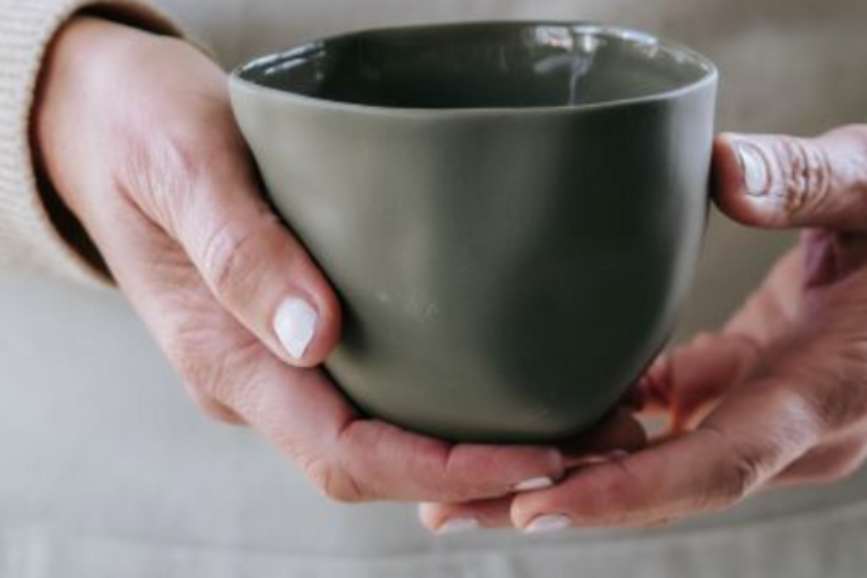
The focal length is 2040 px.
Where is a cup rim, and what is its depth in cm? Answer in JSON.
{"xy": [479, 110], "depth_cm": 40.7}
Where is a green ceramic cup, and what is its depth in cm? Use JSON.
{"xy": [490, 212], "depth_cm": 41.8}
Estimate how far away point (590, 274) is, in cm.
43.0
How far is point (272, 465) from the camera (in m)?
0.597
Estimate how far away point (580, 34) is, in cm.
49.7
